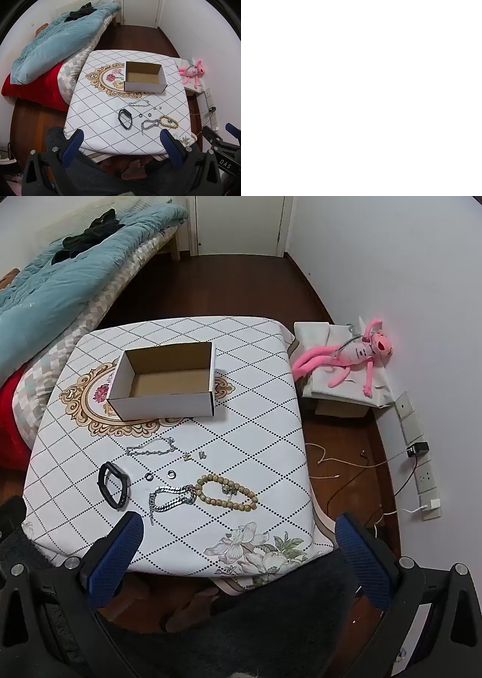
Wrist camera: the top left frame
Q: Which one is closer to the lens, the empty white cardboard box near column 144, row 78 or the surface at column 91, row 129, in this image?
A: The surface at column 91, row 129.
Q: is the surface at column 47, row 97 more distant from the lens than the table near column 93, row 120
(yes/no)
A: Yes.
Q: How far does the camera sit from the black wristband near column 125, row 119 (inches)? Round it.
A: About 14 in.
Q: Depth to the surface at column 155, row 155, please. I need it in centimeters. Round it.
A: About 33 cm.
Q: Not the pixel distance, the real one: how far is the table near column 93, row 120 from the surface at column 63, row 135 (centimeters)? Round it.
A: About 15 cm.
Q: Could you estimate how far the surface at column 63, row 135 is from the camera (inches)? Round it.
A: About 12 in.
